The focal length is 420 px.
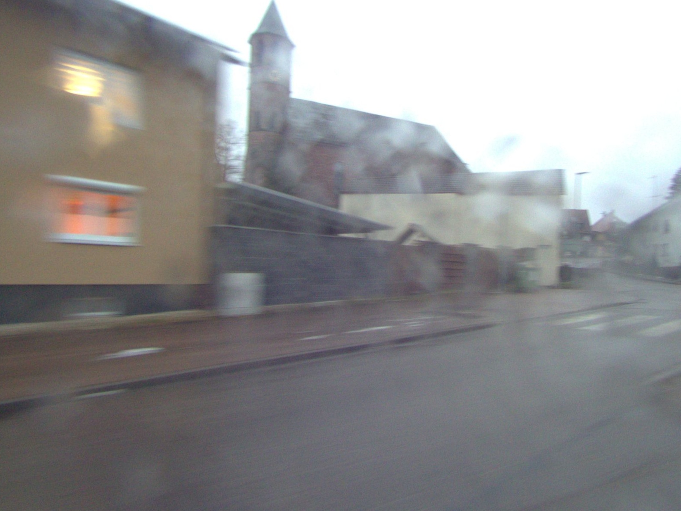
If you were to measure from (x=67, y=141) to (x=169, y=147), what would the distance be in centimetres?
199

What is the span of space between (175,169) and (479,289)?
38.5 feet

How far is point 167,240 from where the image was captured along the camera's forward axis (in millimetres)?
10280

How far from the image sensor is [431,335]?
827cm

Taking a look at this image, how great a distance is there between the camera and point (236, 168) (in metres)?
55.3

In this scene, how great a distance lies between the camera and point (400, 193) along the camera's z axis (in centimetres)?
2802

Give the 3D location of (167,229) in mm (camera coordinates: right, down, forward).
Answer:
(-4014, -575, 10229)

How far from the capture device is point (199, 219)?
10748mm

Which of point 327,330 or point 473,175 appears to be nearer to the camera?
point 327,330

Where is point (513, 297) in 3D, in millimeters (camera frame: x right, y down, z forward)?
(5969, 1399, 14236)

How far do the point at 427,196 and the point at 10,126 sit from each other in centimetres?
2210

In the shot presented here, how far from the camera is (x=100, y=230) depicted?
9481 millimetres

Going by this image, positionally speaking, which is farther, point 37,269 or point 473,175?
point 473,175

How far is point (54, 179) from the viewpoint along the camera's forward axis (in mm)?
8891

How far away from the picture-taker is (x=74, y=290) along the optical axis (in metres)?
9.13

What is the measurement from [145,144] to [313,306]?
5527 millimetres

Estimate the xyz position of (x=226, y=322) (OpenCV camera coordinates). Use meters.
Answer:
(-2.41, 1.37, 9.22)

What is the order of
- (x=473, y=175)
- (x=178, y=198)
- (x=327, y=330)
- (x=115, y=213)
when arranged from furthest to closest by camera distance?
(x=473, y=175), (x=178, y=198), (x=115, y=213), (x=327, y=330)

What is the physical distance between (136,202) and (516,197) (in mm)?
21117

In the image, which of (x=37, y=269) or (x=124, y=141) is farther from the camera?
(x=124, y=141)

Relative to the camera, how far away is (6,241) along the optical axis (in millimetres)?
8400

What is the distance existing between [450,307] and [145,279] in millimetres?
7507

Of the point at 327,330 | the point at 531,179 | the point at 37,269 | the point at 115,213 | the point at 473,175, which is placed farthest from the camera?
the point at 473,175
